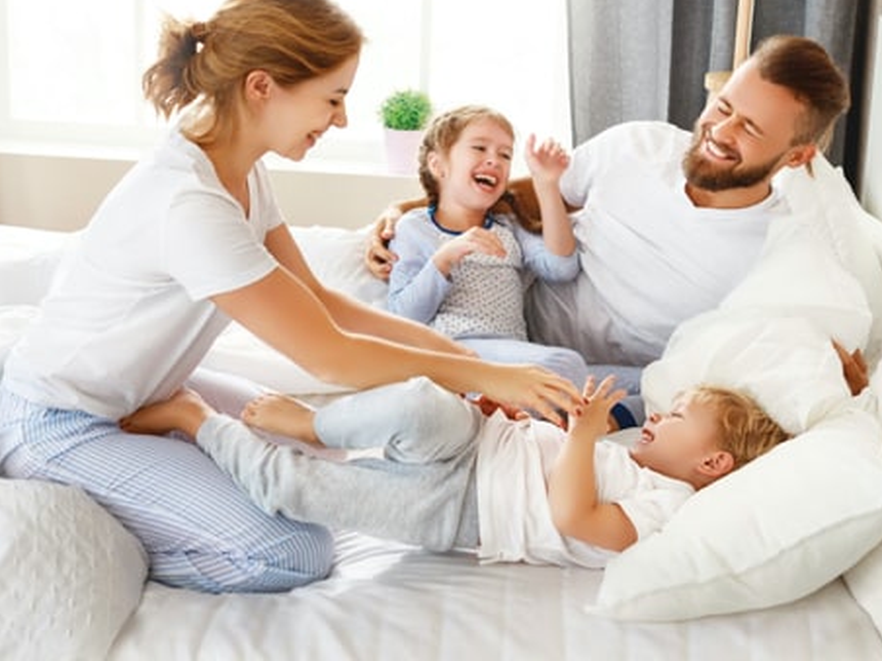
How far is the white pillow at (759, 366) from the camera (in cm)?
231.1
